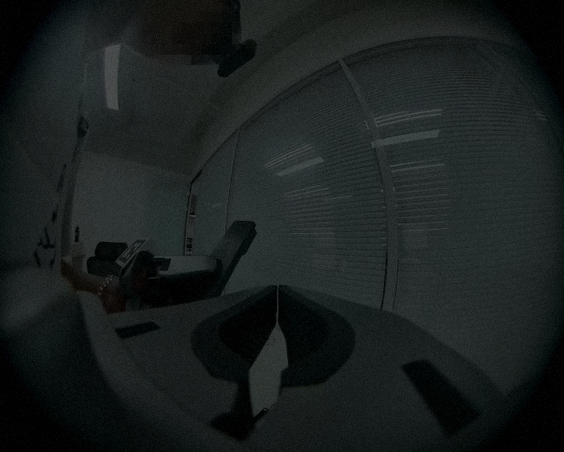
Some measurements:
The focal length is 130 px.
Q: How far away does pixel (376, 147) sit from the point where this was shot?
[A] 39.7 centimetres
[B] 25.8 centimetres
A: [A]
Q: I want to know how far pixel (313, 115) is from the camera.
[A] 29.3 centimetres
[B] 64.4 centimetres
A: [B]
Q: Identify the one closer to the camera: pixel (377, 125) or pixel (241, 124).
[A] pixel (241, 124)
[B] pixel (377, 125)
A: [B]
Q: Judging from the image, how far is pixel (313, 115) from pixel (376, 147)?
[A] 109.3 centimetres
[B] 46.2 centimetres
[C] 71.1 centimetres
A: [B]
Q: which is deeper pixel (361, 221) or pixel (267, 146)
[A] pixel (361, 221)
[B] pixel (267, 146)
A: [B]
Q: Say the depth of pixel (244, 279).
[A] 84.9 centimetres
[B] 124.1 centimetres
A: [A]
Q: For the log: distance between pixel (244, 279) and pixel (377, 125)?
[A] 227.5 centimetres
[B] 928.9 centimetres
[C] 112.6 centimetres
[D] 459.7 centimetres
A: [C]
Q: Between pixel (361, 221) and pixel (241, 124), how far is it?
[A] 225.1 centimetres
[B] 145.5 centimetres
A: [B]
